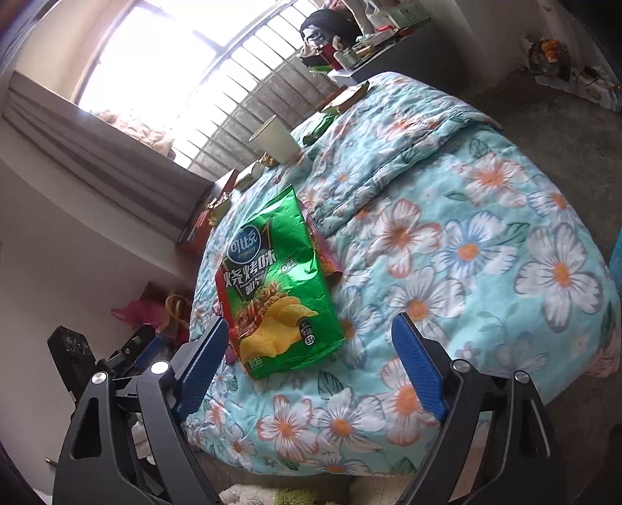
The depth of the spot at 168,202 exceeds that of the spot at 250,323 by 108cm.
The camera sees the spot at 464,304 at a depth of 14cm.
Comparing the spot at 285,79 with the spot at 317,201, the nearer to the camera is the spot at 317,201.
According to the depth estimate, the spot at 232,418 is 23cm from the camera.
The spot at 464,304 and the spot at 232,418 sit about 28cm from each other.
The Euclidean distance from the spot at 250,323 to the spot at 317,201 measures 17cm.
